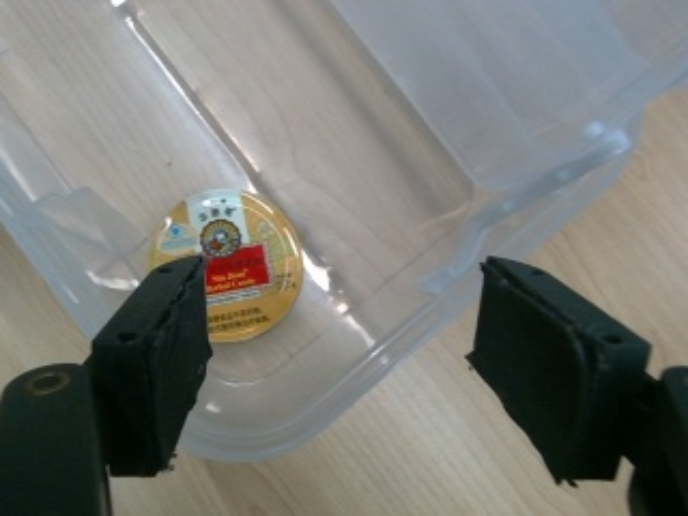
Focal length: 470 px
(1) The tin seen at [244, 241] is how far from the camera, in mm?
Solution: About 208 millimetres from the camera.
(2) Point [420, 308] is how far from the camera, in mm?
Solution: About 248 millimetres from the camera.
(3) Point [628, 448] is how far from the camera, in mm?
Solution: About 72 millimetres from the camera.
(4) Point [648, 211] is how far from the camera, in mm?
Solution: About 282 millimetres from the camera.
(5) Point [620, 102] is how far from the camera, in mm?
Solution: About 282 millimetres from the camera.
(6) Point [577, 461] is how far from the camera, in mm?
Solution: About 74 millimetres from the camera.
